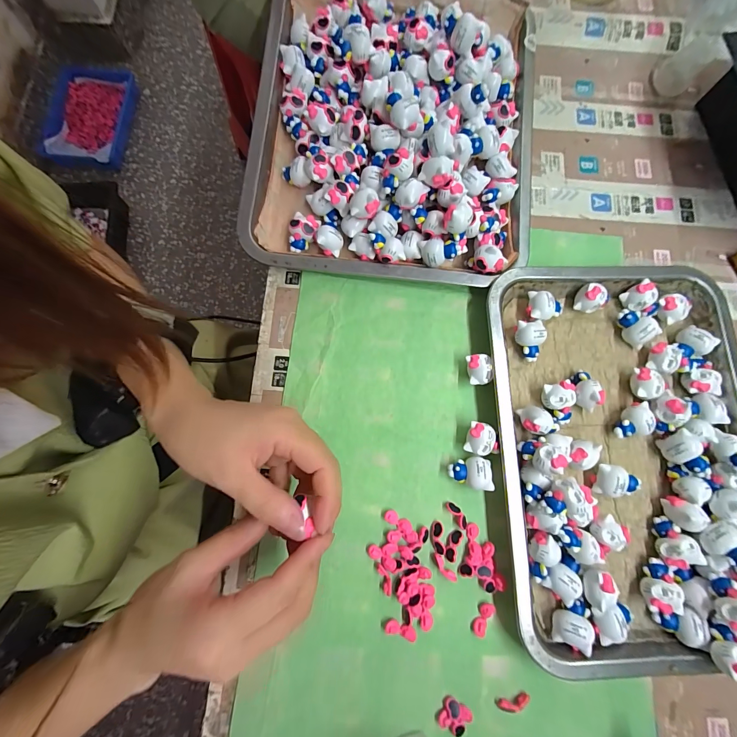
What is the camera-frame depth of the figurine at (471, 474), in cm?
26.8
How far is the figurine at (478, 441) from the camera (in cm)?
27.5
